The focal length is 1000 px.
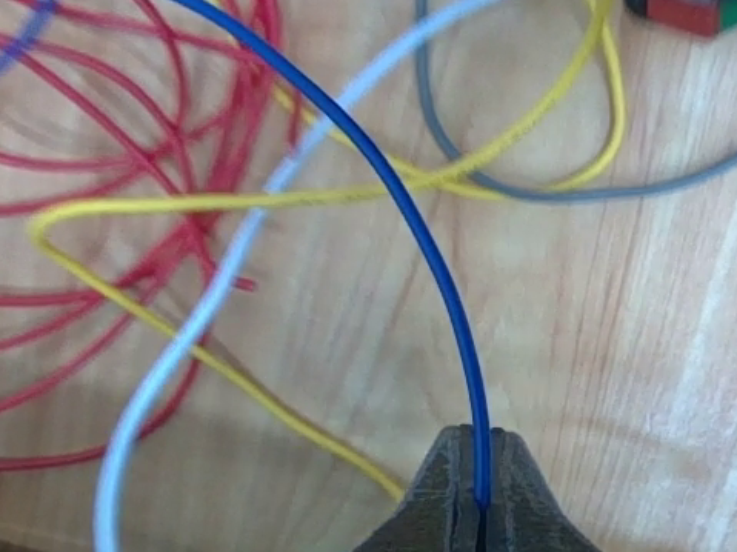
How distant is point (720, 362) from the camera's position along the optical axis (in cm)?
18.0

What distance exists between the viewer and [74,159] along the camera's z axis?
19.3 cm

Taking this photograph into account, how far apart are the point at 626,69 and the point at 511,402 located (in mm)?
65

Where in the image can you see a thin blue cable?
[251, 40]

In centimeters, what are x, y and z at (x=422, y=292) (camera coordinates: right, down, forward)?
(1.1, 0.3, 18.7)

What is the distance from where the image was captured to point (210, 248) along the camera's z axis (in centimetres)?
19.3

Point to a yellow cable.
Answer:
[273, 202]

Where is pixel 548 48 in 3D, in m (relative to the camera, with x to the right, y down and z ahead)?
(0.032, -0.039, 0.174)

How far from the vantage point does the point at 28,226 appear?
19.8 cm

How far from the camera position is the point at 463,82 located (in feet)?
0.582

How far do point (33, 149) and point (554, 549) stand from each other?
5.41 inches

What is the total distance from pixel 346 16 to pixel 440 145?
1.08 inches

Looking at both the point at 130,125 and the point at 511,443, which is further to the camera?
the point at 130,125

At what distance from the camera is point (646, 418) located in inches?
7.26

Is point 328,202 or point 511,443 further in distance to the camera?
point 328,202

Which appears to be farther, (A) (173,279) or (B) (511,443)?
(A) (173,279)

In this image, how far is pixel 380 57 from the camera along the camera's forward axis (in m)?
0.179

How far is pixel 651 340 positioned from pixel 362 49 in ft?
0.243

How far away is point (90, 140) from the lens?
0.630ft
